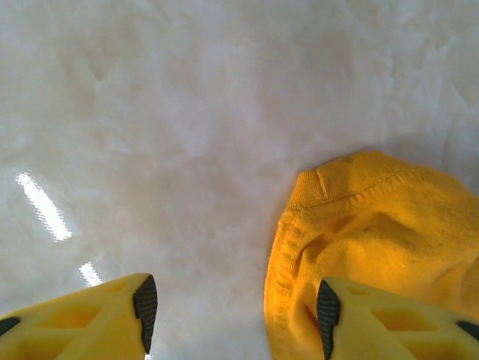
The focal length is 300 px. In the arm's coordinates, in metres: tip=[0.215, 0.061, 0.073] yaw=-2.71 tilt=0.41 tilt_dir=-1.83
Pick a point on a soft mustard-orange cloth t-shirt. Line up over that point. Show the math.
Soft mustard-orange cloth t-shirt: at (373, 219)
Spot straight below the gripper: (204, 231)
Offset right in the image: about 0.083 m
Offset up in the image: about 0.007 m
Image right, in the arm's axes = (cos(yaw), sin(yaw)) = (cos(-2.71), sin(-2.71)) = (-0.908, -0.418)
Image up, in the arm's axes = (-sin(yaw), cos(yaw)) = (0.418, -0.908)
Move = offset right * image right + offset up * image up = 0.083 * (-0.908, -0.418) + 0.007 * (0.418, -0.908) = (-0.072, -0.041) m
Target = tip + move = (0.215, 0.061) + (-0.072, -0.041) = (0.143, 0.020) m
Distance to move = sqrt((-0.072)^2 + (-0.041)^2) = 0.083 m
Lined up to begin with (within 0.02 m)? 0.083 >= 0.02, so no
